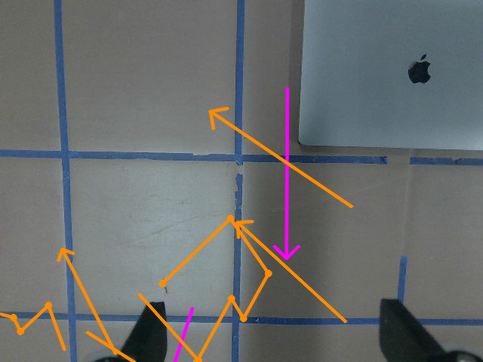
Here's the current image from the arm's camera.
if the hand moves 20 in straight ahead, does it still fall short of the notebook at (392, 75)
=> No.
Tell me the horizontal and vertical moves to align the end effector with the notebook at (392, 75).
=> Right by 7.2 in, then up by 6.4 in.
